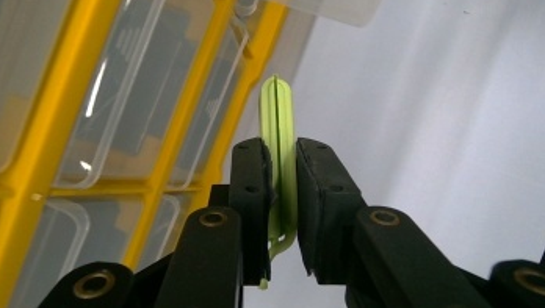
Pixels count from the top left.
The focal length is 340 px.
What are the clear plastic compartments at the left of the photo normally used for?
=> They are normally used for storing and sorting small items.
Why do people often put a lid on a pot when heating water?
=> A lid keeps the heat in, so the water boils sooner.
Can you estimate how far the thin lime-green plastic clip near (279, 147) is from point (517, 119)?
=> 282 mm
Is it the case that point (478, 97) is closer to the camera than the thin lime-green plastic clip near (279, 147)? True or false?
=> false
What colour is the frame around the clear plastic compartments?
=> The frame is yellow.
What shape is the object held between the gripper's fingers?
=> It is long and narrow with a rounded end.
